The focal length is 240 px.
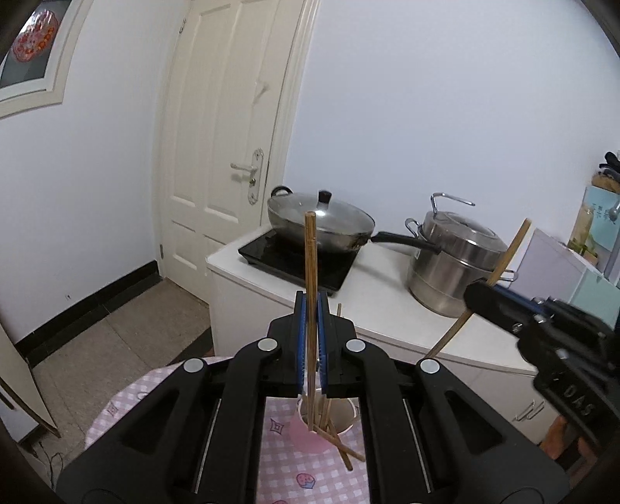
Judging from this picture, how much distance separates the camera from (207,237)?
1264 millimetres

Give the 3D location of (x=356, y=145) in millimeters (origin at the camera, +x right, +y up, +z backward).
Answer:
(164, 347, -831)

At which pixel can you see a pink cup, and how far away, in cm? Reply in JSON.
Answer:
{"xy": [310, 441], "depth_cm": 24.1}

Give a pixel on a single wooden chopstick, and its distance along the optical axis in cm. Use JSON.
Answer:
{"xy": [310, 271], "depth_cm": 11.9}

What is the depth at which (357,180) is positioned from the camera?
34.43 inches

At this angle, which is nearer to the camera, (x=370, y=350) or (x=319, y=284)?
(x=370, y=350)

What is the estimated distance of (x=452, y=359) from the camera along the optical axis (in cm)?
43.3

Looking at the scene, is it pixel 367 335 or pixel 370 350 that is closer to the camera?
pixel 370 350

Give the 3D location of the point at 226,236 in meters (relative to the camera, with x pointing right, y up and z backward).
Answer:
(-0.449, 0.015, -1.206)

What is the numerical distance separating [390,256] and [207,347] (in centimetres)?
107.4

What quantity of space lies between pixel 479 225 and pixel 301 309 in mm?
650

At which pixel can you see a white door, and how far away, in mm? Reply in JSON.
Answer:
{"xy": [229, 135], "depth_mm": 1008}

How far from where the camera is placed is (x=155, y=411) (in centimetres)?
4.3

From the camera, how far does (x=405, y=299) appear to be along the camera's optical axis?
2.024ft

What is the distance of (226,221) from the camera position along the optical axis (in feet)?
3.845

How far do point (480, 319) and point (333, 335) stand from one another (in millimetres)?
733

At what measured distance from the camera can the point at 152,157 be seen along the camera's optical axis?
1.242 meters

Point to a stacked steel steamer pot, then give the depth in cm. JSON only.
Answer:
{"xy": [453, 263], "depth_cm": 51.1}

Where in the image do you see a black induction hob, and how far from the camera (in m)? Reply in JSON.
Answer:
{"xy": [272, 256], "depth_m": 0.613}

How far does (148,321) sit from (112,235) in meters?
0.599

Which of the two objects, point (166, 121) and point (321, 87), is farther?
point (166, 121)

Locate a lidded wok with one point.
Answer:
[322,217]

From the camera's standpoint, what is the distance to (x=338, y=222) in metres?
0.680
